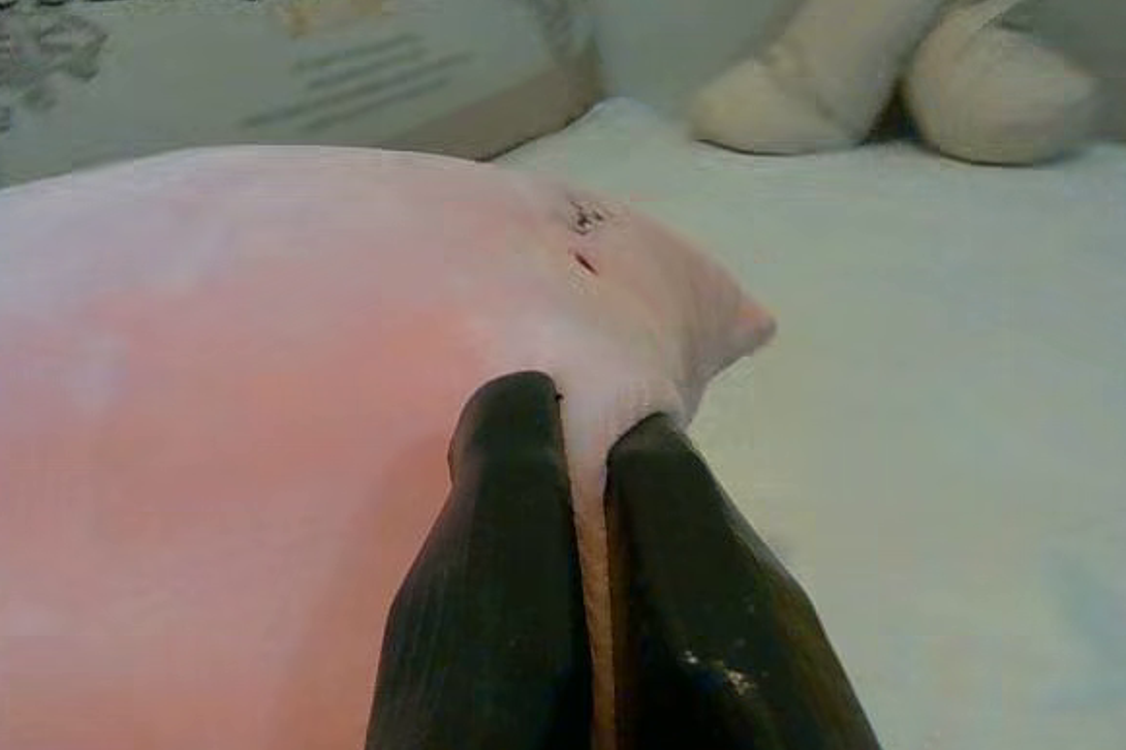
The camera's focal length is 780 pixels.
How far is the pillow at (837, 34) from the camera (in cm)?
105.3
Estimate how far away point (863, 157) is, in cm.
97.5
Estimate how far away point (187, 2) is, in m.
0.749
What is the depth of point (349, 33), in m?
0.888
